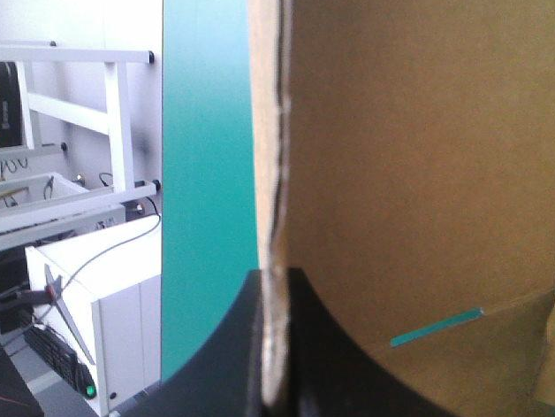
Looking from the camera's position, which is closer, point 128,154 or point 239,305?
point 239,305

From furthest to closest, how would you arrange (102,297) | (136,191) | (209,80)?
(136,191) > (102,297) > (209,80)

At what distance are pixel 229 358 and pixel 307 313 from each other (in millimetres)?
21

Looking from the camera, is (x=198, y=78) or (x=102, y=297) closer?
(x=198, y=78)

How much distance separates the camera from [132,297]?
3.713 ft

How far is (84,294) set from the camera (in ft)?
3.517

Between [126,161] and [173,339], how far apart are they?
1.008 meters

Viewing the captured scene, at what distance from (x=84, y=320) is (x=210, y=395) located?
1.156 metres

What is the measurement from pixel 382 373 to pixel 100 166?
1.875m

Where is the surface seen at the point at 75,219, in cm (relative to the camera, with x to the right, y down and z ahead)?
(-66.7, 3.4, 145.1)

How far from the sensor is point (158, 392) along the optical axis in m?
0.067

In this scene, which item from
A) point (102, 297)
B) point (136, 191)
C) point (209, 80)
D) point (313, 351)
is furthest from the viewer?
point (136, 191)

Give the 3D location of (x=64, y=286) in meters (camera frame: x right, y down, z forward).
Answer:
(-0.546, 0.199, 1.139)

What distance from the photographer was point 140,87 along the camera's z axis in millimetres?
1544

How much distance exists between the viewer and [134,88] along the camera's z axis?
1569 millimetres

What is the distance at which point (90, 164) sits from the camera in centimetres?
183.3

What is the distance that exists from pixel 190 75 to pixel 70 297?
35.85 inches

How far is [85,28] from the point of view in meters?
1.706

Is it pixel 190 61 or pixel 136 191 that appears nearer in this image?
pixel 190 61

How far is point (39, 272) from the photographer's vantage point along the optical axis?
48.32 inches

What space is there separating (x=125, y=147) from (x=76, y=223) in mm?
304

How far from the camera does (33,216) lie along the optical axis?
51.87 inches

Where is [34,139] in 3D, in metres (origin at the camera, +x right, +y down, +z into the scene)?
(-1.106, -0.316, 1.989)
